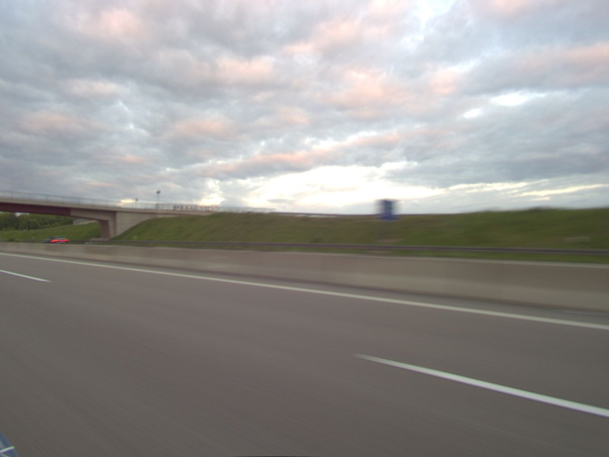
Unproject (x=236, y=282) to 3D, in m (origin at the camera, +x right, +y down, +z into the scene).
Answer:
(-2.06, 1.58, 11.35)

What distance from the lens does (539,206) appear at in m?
30.2

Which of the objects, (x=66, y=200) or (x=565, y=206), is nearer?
(x=565, y=206)

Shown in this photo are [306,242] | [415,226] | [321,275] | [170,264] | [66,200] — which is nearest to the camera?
[321,275]

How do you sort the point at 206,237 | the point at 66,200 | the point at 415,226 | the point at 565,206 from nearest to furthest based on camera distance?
1. the point at 565,206
2. the point at 415,226
3. the point at 206,237
4. the point at 66,200

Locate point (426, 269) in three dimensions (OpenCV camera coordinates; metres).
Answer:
(2.88, 0.93, 9.23)

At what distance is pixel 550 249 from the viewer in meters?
26.6

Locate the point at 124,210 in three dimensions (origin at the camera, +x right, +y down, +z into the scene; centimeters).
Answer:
(-3381, -333, 6909)

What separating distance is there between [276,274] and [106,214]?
66.1 metres

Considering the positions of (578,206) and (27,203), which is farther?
(27,203)

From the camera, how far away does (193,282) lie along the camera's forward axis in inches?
455

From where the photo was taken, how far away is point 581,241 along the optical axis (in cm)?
2611

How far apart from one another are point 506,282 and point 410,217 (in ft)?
94.9

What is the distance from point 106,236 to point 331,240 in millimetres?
50520

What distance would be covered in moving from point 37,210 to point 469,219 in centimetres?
6279

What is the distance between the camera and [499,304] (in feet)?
25.6

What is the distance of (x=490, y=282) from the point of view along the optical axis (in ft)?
27.5

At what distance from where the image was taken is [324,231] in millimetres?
40343

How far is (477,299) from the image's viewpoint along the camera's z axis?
8.37 meters

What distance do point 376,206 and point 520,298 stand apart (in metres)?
25.4

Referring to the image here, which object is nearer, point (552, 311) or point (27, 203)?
point (552, 311)

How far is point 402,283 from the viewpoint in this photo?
30.9ft

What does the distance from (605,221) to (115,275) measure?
30398 mm
